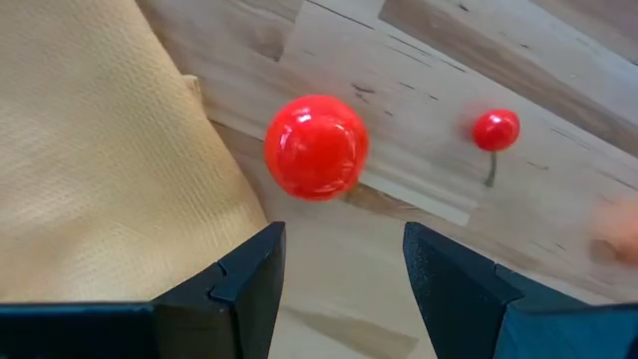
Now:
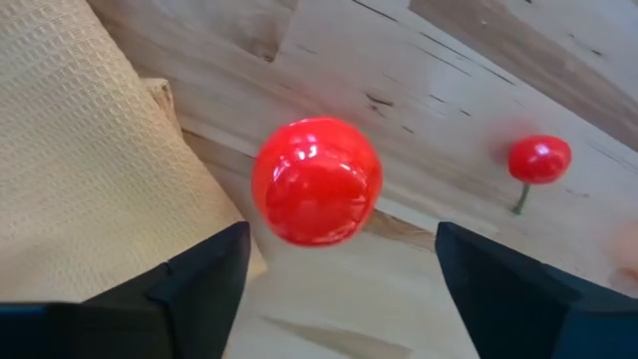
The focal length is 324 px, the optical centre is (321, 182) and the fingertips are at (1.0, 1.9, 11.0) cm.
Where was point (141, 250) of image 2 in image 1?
[168, 221]
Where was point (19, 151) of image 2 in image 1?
[79, 132]
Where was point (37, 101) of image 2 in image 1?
[101, 88]
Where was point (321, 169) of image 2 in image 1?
[319, 129]
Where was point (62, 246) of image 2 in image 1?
[102, 218]
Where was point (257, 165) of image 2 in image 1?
[267, 137]
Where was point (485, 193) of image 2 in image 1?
[460, 168]
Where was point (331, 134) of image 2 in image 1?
[326, 105]
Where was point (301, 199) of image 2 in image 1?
[304, 157]
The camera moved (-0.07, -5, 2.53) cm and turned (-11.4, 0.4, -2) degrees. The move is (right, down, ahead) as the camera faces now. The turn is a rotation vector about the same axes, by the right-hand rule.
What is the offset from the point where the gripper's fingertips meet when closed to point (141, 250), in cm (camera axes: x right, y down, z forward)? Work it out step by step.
In image 1: (168, 221)
Lens distortion: small
Corrected for the turn = (168, 221) rotated by (11.4, -0.4, 2) degrees = (165, 151)
Disparity in y = 151 - 250 = -99 px
Pixels from centre = 151 - 182 = -31 px
Depth = (focal length * move down - pixels from centre * move ahead) / disparity = (324 * (-5) - (-31) * 2.53) / (-99) = (-1620 - (-78.43)) / (-99) = -1541.57 / (-99) = 15.6 cm
Right of the camera = (x - centre x) * depth / focal length = (141 - 321) * 15.6 / 324 = -8.7 cm
Down from the camera = (y - centre y) * depth / focal length = (250 - 182) * 15.6 / 324 = 3.3 cm
From the fingertips = (right, down, depth) - fingertips = (-8.7, 3.3, 15.6) - (1.0, 1.9, 11.0) = (-9.7, 1.4, 4.6) cm
Between the fingers? no
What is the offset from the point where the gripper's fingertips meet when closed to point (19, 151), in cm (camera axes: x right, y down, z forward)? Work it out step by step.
In image 1: (79, 132)
Lens distortion: small
Corrected for the turn = (79, 132) rotated by (11.4, -0.4, 2) degrees = (65, 53)
Disparity in y = 53 - 151 = -98 px
Pixels from centre = 53 - 182 = -129 px
Depth = (focal length * move down - pixels from centre * move ahead) / disparity = (324 * (-5) - (-129) * 2.53) / (-98) = (-1620 - (-326.37)) / (-98) = -1293.63 / (-98) = 13.2 cm
Right of the camera ≈ -12.5 cm
Down from the camera ≈ -1.3 cm
From the fingertips = (right, down, depth) - fingertips = (-12.5, -1.3, 13.2) - (1.0, 1.9, 11.0) = (-13.5, -3.2, 2.2) cm
Between the fingers? no
